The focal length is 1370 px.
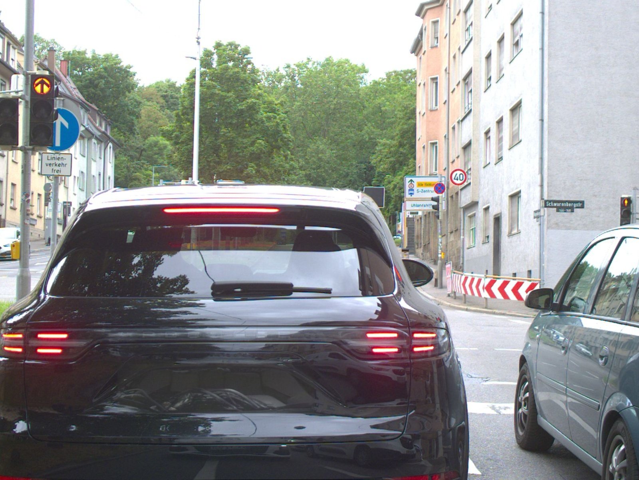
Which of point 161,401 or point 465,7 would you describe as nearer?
point 161,401

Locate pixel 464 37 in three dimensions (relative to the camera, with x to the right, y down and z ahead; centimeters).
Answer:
(631, -872, 5959)

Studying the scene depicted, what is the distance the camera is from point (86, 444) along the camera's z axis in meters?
4.93

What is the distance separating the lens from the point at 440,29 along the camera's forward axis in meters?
65.2

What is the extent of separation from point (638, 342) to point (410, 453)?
2.29m

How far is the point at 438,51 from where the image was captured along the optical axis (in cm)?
6535

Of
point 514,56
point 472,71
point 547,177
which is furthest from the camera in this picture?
point 472,71

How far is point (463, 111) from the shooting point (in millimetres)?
59913

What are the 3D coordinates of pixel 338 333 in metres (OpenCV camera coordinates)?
(0.07, 0.33, 4.93)

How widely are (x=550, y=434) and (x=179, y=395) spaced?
4701 millimetres

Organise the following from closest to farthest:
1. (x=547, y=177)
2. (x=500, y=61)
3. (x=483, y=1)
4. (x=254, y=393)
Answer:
(x=254, y=393) → (x=547, y=177) → (x=500, y=61) → (x=483, y=1)

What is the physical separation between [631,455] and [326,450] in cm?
249

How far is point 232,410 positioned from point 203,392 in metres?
0.13

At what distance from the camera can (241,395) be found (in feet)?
16.0

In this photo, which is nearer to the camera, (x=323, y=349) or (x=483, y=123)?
(x=323, y=349)

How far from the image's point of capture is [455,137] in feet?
207

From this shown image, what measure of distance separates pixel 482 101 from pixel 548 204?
50.8ft

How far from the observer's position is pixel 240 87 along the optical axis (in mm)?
61702

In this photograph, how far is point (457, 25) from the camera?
62953 millimetres

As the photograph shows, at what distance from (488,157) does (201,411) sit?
46.1 meters

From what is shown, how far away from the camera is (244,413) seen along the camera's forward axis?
4.92 m

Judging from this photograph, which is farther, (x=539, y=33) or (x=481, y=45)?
(x=481, y=45)

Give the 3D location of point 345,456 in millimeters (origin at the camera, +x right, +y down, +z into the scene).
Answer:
(91, 759, 4840)
